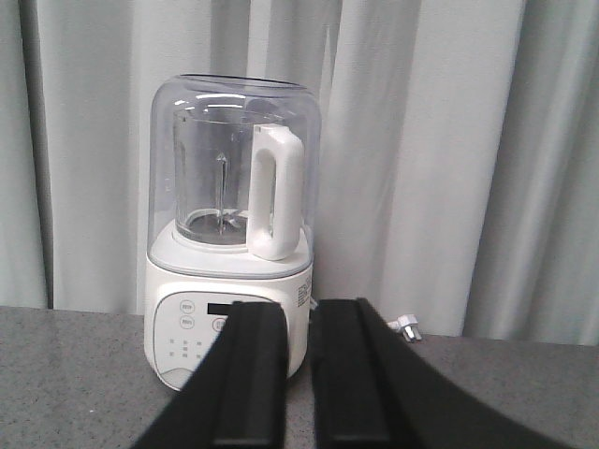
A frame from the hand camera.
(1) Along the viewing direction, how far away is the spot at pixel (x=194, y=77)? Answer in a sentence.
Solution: The spot at pixel (x=194, y=77) sits 528mm from the camera.
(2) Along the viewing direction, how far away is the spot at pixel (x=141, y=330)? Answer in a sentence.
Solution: The spot at pixel (x=141, y=330) sits 671mm from the camera.
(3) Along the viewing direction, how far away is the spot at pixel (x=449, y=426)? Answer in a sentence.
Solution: The spot at pixel (x=449, y=426) sits 64mm from the camera.
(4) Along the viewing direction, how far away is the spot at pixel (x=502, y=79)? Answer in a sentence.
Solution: The spot at pixel (x=502, y=79) sits 615mm from the camera.
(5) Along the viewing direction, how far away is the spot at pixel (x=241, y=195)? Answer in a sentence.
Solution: The spot at pixel (x=241, y=195) sits 545mm from the camera.
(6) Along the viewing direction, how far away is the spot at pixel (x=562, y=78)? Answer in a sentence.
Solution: The spot at pixel (x=562, y=78) sits 617mm from the camera.
